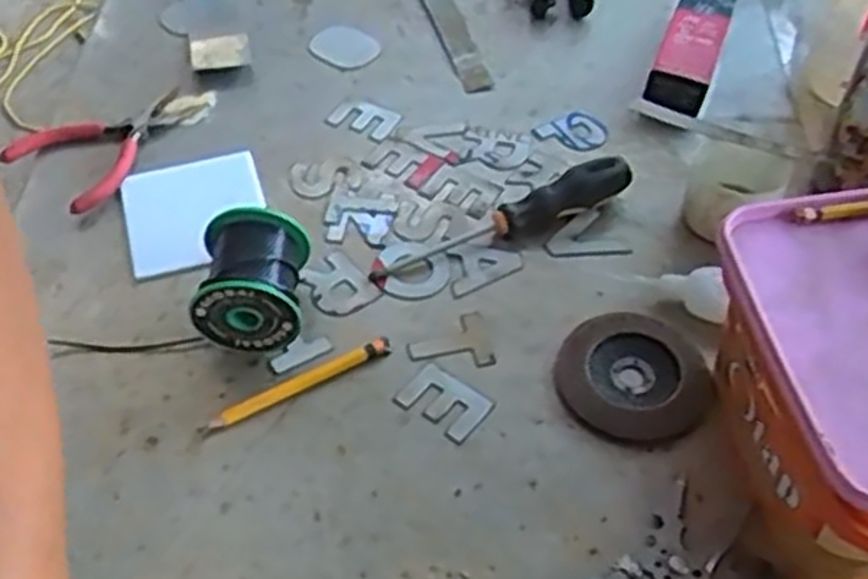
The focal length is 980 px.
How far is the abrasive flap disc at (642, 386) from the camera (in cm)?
63.0
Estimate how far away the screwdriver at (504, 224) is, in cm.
70.1
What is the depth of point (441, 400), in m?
0.621
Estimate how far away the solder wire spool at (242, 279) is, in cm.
64.8
